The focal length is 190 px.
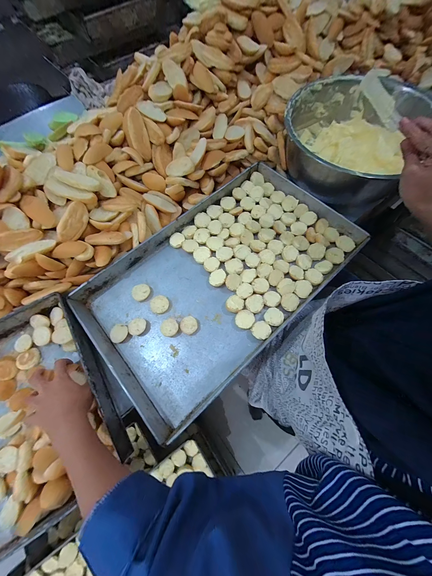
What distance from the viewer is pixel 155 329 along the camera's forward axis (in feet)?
1.46

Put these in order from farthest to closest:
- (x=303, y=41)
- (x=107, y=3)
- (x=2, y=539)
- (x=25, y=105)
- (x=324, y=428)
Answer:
1. (x=25, y=105)
2. (x=107, y=3)
3. (x=303, y=41)
4. (x=2, y=539)
5. (x=324, y=428)

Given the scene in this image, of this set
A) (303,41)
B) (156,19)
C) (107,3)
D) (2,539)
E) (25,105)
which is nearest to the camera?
(2,539)

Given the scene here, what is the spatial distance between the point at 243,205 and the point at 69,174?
412mm

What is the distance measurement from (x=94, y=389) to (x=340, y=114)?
0.96m

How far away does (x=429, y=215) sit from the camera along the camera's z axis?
1.069ft

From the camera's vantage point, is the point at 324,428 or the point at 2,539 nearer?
the point at 324,428

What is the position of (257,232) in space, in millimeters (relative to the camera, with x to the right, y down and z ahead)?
(110, -147, 511)

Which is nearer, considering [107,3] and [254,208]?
[254,208]

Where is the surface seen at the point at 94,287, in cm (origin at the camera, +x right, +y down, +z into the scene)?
(-28.5, -0.1, 45.0)

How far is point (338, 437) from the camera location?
0.18 m

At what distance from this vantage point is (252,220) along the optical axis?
52.5 cm

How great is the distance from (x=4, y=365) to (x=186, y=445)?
1.558 ft

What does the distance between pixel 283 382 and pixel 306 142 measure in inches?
28.46

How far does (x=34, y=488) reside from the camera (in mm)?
326

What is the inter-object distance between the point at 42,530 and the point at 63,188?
587mm

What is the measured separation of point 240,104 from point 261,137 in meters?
0.10

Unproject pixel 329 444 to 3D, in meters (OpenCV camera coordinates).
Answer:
(0.111, 0.153, 0.188)

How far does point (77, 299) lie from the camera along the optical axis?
44.3 centimetres

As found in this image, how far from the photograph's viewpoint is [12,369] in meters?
0.40

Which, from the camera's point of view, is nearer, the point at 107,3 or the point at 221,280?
the point at 221,280

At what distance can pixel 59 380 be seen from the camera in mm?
330

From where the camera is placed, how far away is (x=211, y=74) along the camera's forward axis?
1.640 ft
